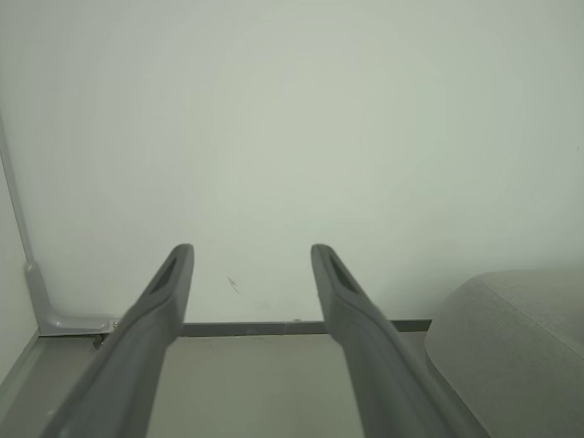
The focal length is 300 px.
When the point at <70, 187> and the point at <439, 148> are compared by camera distance, the farther is the point at <439, 148>.
When the point at <258, 51> and the point at <558, 68> are compared by camera distance, the farther is the point at <558, 68>.
When the point at <9, 154> and the point at <63, 272> are compared by camera distance, the farther is the point at <63, 272>.
